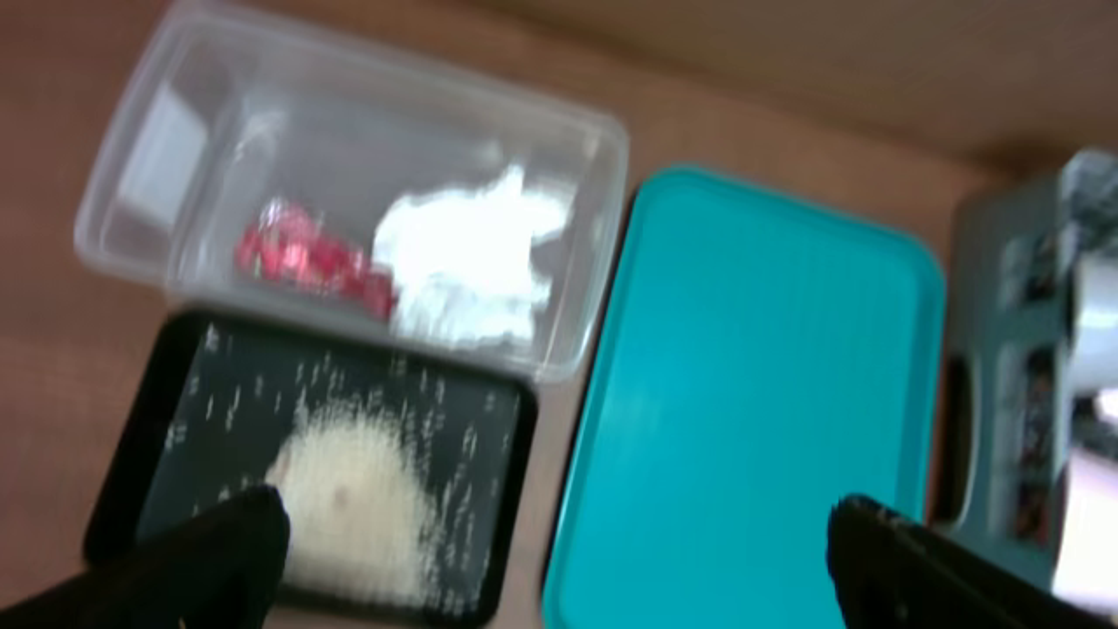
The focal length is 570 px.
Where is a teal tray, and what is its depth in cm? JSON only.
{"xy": [762, 392], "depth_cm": 49.2}
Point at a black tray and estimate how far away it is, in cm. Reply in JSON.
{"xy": [227, 359], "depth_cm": 42.5}
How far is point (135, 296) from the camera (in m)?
0.424
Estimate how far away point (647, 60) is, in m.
0.536
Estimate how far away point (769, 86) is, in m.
0.540
